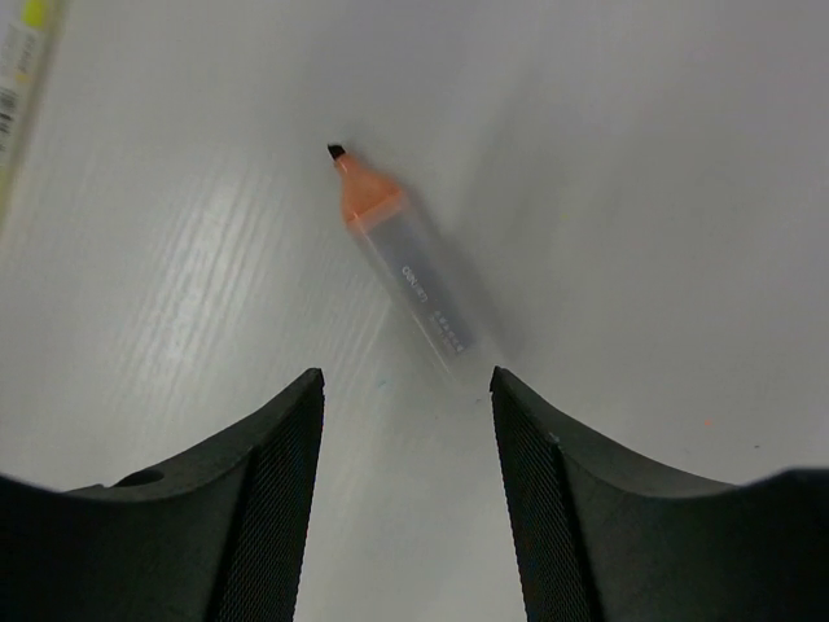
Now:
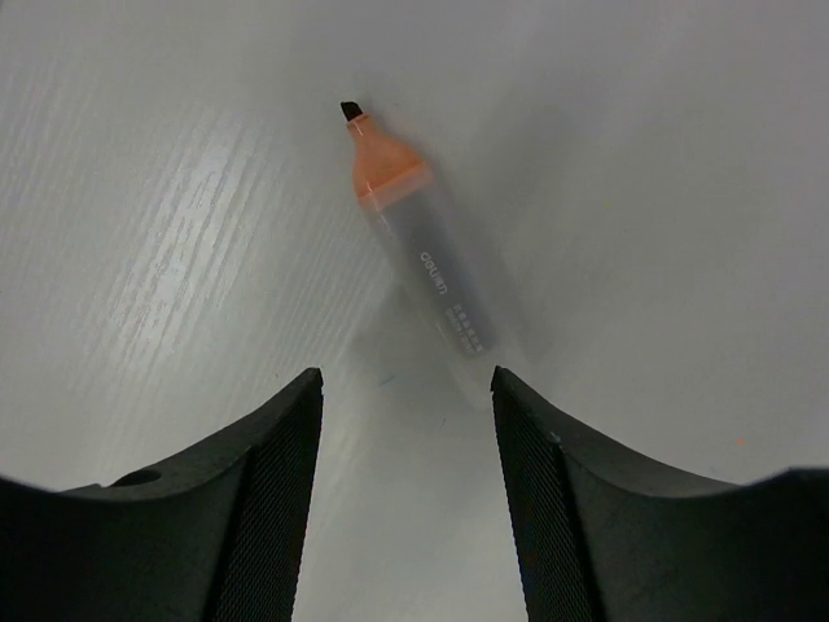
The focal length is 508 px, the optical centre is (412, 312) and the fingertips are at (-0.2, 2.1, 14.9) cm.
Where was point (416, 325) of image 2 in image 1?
[404, 331]
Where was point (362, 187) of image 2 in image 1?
[349, 214]
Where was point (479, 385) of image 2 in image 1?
[462, 381]
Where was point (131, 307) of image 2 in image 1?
[156, 331]
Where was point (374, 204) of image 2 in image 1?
[360, 227]
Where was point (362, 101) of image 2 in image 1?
[346, 143]
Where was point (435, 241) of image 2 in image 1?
[415, 257]
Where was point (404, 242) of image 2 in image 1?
[388, 259]
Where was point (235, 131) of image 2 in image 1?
[240, 174]
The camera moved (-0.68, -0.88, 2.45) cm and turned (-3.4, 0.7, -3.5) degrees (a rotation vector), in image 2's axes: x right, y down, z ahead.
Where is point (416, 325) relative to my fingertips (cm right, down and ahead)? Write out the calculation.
Same point in image 1: (404, 331)
Lens distortion: small
With the camera's turn undone = (404, 331) rotated by (3.4, -0.7, 3.5) degrees = (398, 300)
Parallax in y = 300 - 325 = -25 px
Pixels from centre = 300 - 312 = -12 px
Depth = (focal length × move down - pixels from centre × move ahead) / parallax = (508 × (-0.88) - (-12) × 2.45) / (-25) = (-447.04 - (-29.4)) / (-25) = -417.64 / (-25) = 16.7 cm
Right of the camera = (x - centre x) × depth / focal length = (416 - 412) × 16.7 / 508 = 0.1 cm
Down from the camera = (y - centre y) × depth / focal length = (325 - 312) × 16.7 / 508 = 0.4 cm
From the fingertips = (right, down, depth) - fingertips = (0.1, 0.4, 16.7) - (-0.2, 2.1, 14.9) = (0.3, -1.7, 1.8) cm
Would the fingertips close on that exact spot? no
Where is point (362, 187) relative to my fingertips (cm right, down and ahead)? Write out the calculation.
Same point in image 1: (349, 214)
Lens distortion: small
With the camera's turn undone = (349, 214) rotated by (3.4, -0.7, 3.5) degrees = (349, 178)
Parallax in x = 349 - 362 = -13 px
Pixels from centre = 349 - 412 = -63 px
Depth = (focal length × move right - pixels from centre × move ahead) / parallax = (508 × (-0.68) - (-63) × 2.45) / (-13) = (-345.44 - (-154.35)) / (-13) = -191.09 / (-13) = 14.7 cm
Right of the camera = (x - centre x) × depth / focal length = (362 - 412) × 14.7 / 508 = -1.4 cm
Down from the camera = (y - centre y) × depth / focal length = (187 - 312) × 14.7 / 508 = -3.6 cm
From the fingertips = (right, down, depth) - fingertips = (-1.4, -3.6, 14.7) - (-0.2, 2.1, 14.9) = (-1.2, -5.7, -0.2) cm
Would the fingertips close on that exact spot? no
